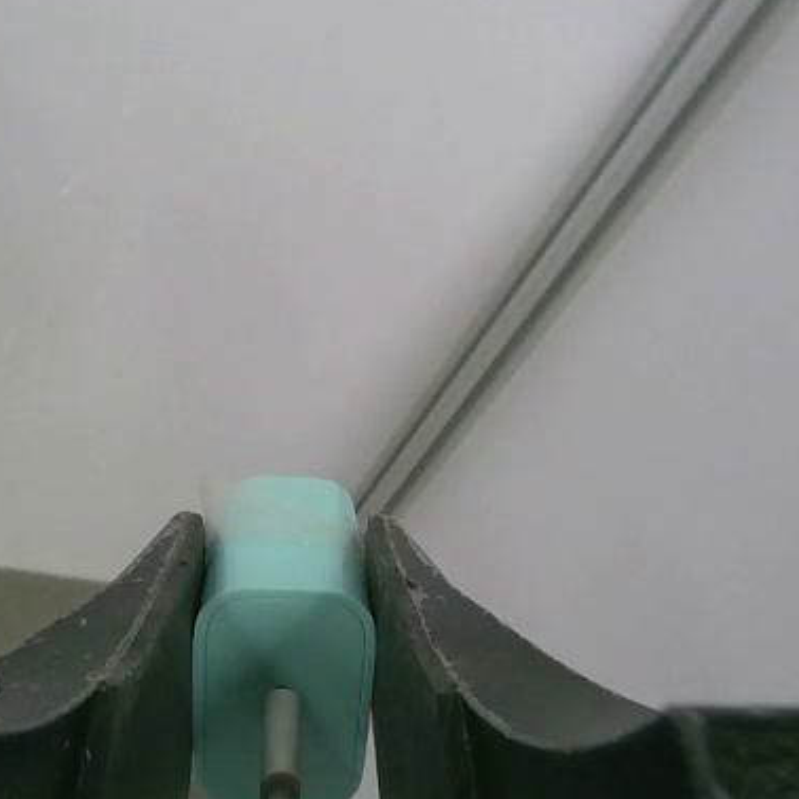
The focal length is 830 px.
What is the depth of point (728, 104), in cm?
42.0
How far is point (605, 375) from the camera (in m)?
0.449
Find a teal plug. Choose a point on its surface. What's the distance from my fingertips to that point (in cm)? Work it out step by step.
Where the fingertips would meet: at (287, 531), depth: about 14.9 cm
Teal plug: at (282, 622), depth: about 9.7 cm
Forward = object depth - fingertip depth = 9.7 - 14.9 = -5.2 cm
Right of the fingertips: about 0.1 cm
Down from the fingertips: about 0.4 cm
Total distance = sqrt(forward^2 + right^2 + down^2) = sqrt((-5.2)^2 + 0.1^2 + 0.4^2) = 5.2 cm
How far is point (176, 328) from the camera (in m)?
0.533
